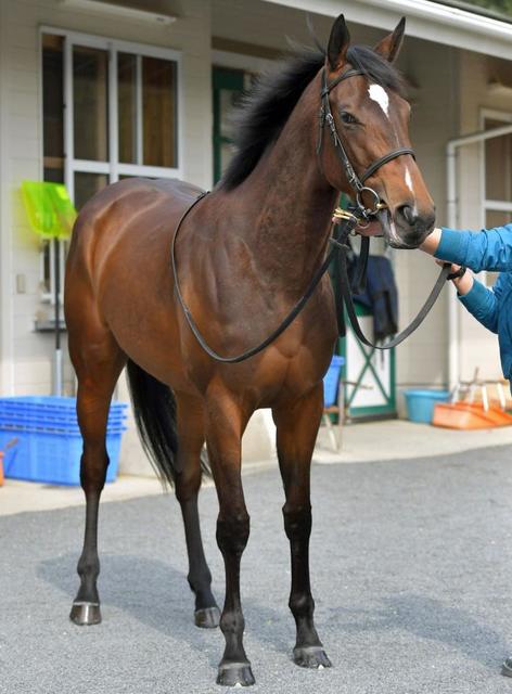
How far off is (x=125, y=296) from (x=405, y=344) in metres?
6.59

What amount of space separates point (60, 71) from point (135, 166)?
0.93 m

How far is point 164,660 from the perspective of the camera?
10.9ft

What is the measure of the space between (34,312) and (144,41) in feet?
7.91

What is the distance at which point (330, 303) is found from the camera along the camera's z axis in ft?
10.9

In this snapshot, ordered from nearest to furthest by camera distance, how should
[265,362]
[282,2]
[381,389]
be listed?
[265,362] → [282,2] → [381,389]

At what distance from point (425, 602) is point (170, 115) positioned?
207 inches

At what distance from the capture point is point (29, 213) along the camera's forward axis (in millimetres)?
7004

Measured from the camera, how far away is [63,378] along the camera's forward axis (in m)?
7.30

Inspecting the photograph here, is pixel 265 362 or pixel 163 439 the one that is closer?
pixel 265 362

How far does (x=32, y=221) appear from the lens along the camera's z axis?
7031mm

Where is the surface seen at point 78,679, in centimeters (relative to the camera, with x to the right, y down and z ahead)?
(-59, 110, 316)

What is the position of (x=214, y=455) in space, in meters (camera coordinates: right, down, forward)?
(-0.14, 0.37, 3.21)

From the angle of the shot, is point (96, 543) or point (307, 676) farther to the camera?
point (96, 543)

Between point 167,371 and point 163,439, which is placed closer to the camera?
point 167,371

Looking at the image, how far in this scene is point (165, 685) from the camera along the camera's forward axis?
3.09 meters

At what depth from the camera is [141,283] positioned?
3811 mm

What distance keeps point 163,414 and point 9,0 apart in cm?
411

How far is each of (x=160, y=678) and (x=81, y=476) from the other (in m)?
1.28

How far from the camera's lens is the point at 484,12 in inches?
296

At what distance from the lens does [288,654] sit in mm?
3377

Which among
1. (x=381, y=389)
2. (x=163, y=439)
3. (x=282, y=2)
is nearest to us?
(x=163, y=439)

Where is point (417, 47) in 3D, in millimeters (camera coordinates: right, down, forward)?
(1667, -3104, 9891)
